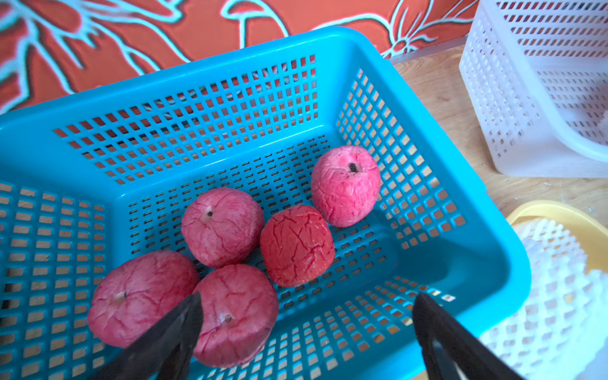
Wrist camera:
1. how far in front of the tool tip is the bare round red-pink apple at (144, 288), along the approach
4.5 centimeters.
2. the move, not forward, that aims the claw at the teal basket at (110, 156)?
Left 20.2 centimeters, then up 1.3 centimeters.
3. Question for the scene: gripper goes 24 centimeters ahead in its facing direction — is the teal basket still beyond it?
No.
4. My fingers vs the bare round red-pink apple at (144, 288): how far apart, left to right?
Left 12.1 centimeters.
